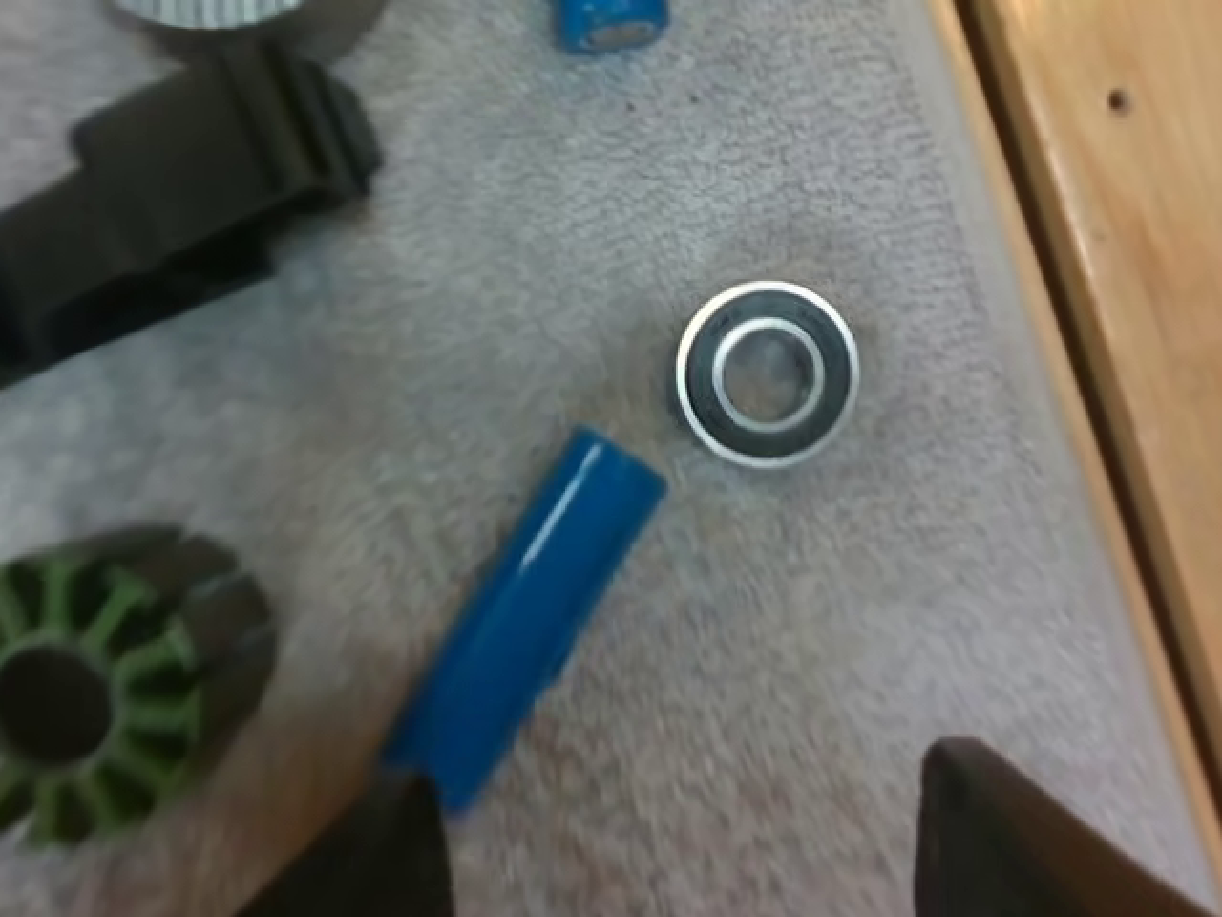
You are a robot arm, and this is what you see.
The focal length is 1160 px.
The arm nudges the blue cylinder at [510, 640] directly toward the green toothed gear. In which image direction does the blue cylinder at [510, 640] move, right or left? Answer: left
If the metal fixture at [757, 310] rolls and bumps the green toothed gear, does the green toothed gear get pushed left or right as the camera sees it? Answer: left
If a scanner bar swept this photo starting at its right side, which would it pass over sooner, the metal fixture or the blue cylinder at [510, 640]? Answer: the metal fixture
